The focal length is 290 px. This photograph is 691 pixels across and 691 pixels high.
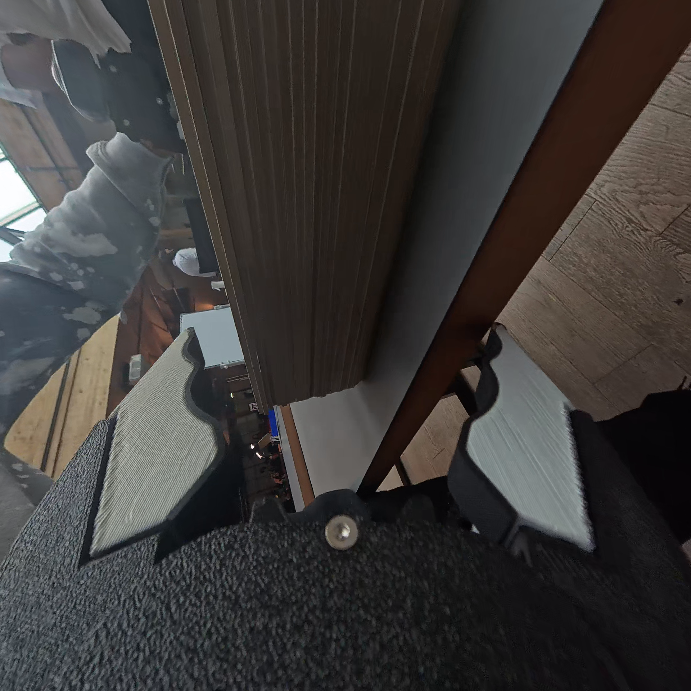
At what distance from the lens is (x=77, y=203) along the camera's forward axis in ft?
1.233

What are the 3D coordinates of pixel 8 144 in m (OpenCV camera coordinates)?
(-5.757, -3.436, 4.947)

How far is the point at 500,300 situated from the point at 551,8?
0.078 metres

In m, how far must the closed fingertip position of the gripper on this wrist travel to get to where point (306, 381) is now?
0.054

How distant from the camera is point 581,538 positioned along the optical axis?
5.5cm

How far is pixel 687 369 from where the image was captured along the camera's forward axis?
57.7 centimetres

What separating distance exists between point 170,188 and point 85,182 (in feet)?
1.970

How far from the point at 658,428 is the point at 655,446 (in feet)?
0.122

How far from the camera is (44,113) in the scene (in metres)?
4.773

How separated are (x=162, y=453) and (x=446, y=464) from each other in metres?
1.608

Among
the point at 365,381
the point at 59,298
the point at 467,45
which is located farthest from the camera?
the point at 59,298

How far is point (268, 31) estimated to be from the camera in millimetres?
72

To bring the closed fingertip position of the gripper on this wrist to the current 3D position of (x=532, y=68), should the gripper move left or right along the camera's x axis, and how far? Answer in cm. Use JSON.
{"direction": "right", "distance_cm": 4.3}

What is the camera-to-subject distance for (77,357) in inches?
178.28

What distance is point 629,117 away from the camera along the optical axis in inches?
2.81

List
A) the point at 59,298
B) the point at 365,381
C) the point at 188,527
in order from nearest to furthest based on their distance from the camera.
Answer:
the point at 188,527 → the point at 365,381 → the point at 59,298

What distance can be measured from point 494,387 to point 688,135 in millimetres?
803

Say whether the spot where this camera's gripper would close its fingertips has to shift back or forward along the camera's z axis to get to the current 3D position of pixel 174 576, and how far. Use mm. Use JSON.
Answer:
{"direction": "back", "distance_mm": 107}

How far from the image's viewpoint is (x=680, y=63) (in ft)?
1.657

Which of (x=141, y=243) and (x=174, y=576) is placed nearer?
(x=174, y=576)

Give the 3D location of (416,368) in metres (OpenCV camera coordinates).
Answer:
(0.035, 0.011, 0.142)

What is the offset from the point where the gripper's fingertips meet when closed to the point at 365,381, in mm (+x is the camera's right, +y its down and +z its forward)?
(15, 41, 64)

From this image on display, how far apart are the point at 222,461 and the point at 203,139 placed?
0.090 m

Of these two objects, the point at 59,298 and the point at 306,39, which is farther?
the point at 59,298

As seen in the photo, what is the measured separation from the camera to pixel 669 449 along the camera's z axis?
33.2cm

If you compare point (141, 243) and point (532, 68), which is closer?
point (532, 68)

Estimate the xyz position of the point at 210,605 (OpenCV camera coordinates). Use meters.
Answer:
(-0.020, 0.039, 0.043)
